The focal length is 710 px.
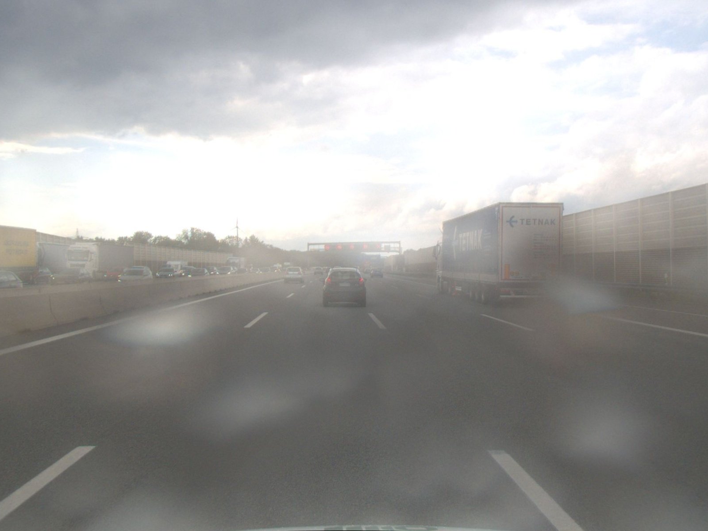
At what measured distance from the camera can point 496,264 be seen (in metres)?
28.4

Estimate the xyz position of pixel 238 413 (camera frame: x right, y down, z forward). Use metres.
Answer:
(-1.21, 1.47, 7.48)

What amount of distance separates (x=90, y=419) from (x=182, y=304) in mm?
21331

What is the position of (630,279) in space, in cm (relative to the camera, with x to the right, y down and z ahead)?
(1764, 86, 4587)

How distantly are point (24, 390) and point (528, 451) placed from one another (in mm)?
6293

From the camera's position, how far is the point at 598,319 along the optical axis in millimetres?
21650

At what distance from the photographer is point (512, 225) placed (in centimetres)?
2727

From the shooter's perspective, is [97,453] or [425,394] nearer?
[97,453]

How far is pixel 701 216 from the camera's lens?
37.4 m

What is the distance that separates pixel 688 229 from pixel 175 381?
35794 mm

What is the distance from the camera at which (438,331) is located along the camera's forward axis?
56.7 ft

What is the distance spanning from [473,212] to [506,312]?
952 centimetres

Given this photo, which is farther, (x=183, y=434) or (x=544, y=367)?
(x=544, y=367)

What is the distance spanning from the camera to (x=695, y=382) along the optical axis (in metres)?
9.66

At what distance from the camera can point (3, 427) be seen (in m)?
6.72

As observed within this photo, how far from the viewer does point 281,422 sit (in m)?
7.14

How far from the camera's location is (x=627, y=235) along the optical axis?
46602 millimetres

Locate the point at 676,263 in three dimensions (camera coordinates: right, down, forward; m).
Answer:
(17.83, -0.07, 39.77)

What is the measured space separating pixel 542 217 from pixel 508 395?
1966 cm

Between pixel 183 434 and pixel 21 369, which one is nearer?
pixel 183 434

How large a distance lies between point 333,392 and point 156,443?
112 inches

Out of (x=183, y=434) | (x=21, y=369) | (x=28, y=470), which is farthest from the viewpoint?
(x=21, y=369)

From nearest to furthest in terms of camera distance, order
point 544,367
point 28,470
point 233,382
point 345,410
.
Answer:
point 28,470
point 345,410
point 233,382
point 544,367
